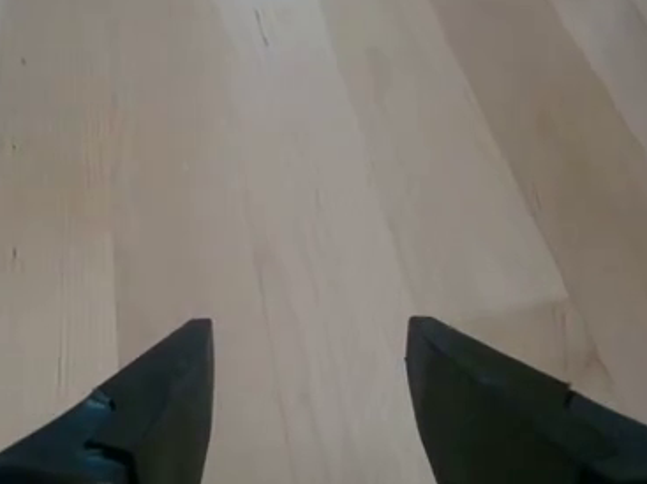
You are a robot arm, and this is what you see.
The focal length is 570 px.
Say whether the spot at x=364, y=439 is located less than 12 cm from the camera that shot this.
no
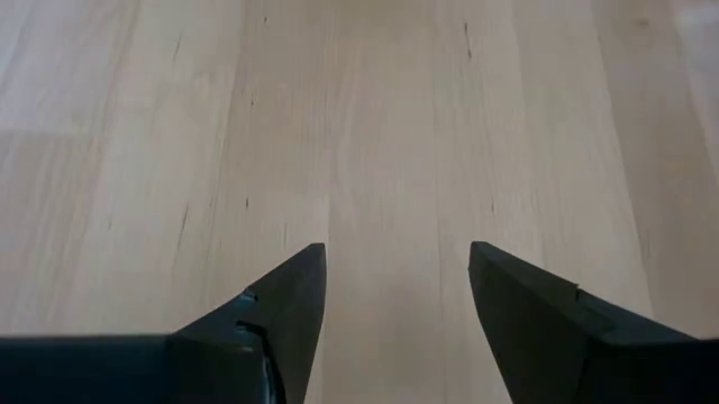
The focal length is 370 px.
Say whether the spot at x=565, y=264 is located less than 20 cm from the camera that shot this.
yes
